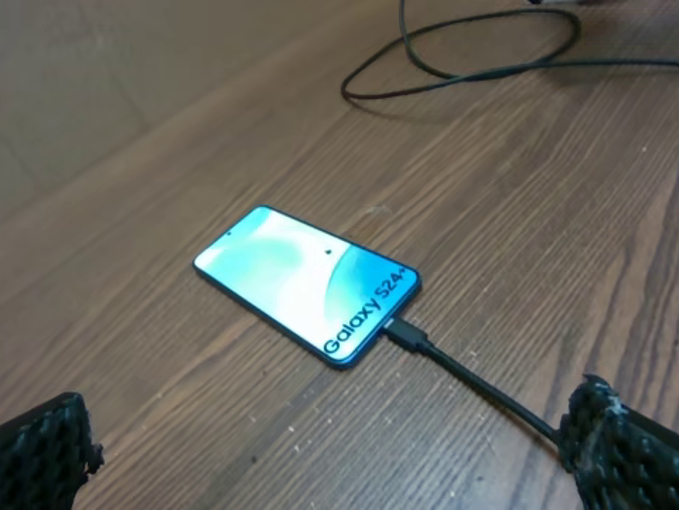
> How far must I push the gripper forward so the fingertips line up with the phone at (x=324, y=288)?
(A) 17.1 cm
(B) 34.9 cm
A
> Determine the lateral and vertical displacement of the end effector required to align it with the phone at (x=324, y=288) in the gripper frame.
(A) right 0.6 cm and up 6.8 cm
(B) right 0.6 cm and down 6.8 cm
B
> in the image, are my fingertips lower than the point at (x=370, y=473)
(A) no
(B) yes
A
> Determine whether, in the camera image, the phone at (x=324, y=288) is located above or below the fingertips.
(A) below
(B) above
B
